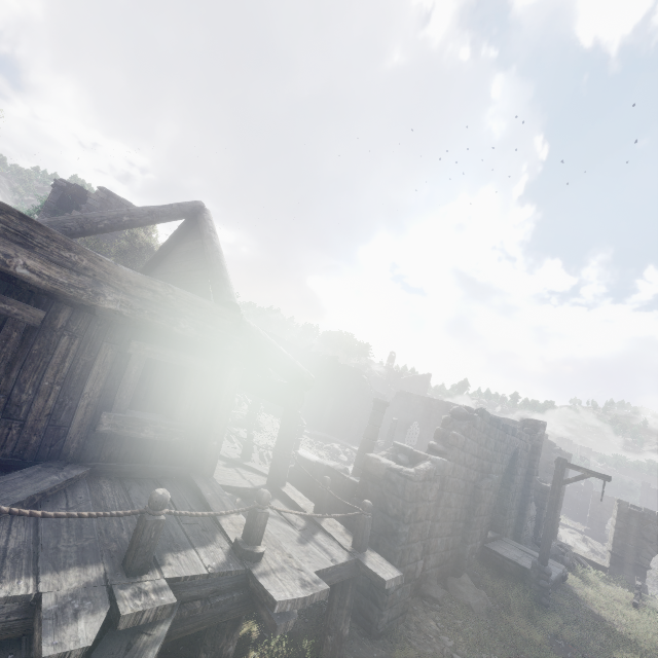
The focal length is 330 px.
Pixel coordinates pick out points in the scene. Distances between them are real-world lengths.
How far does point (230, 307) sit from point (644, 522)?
33.6m

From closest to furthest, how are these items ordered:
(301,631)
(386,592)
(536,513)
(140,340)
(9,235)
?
(9,235) → (140,340) → (301,631) → (386,592) → (536,513)

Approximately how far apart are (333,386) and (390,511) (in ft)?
91.5

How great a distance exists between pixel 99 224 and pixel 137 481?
17.3 ft

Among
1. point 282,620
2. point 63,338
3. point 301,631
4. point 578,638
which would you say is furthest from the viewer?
point 578,638

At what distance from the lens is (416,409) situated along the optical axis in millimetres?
38531

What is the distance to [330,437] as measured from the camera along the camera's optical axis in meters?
26.2

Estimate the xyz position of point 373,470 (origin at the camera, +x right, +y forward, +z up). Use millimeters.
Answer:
(1051, 7730, -3322)

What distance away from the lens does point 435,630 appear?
7.47 meters

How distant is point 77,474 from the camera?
168 inches

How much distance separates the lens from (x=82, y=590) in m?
2.82

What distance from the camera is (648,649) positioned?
9.91 m

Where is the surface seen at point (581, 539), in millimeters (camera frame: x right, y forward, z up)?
(34212, 44594, -28498)

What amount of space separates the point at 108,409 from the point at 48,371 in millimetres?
924

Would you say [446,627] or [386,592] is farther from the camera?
[446,627]

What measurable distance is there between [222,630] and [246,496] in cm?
262

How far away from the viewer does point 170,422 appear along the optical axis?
5441 mm

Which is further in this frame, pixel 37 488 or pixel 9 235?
pixel 9 235

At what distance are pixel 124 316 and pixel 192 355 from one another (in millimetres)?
1203

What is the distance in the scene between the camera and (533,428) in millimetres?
18891

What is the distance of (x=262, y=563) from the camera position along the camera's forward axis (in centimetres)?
420

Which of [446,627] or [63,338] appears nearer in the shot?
[63,338]

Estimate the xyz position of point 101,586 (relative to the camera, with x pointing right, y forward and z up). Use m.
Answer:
(-2.03, 2.94, -2.30)
